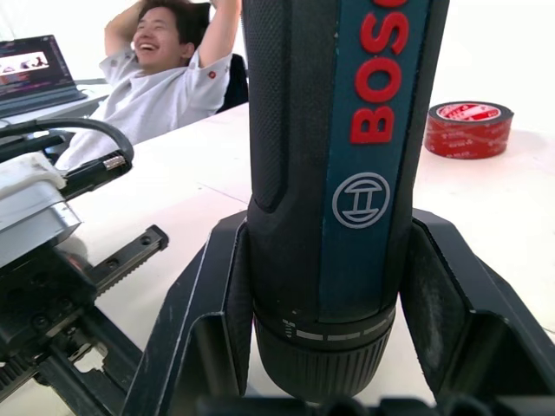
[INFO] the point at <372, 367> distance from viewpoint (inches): 4
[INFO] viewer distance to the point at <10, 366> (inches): 5
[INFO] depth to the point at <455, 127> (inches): 15
